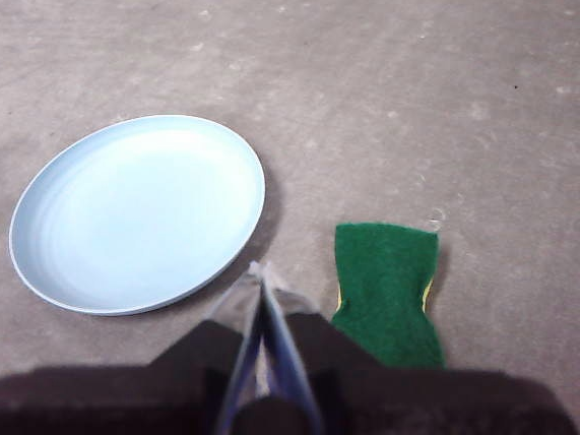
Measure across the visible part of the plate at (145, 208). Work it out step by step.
True size ~ 19.9 cm
Opposite edges: (17, 272), (257, 159)
Apparent size = sqrt((257 - 17)**2 + (272 - 159)**2) = 265 px
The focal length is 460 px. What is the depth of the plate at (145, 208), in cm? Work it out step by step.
Distance = focal length * true size / apparent size = 460 * 19.9 / 265 = 34.5 cm
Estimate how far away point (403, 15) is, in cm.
54.6
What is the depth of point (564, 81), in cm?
43.6
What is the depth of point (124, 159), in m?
0.423
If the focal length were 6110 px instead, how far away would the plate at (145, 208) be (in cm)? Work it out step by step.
Distance = focal length * true size / apparent size = 6110 * 19.9 / 265 = 458.8 cm
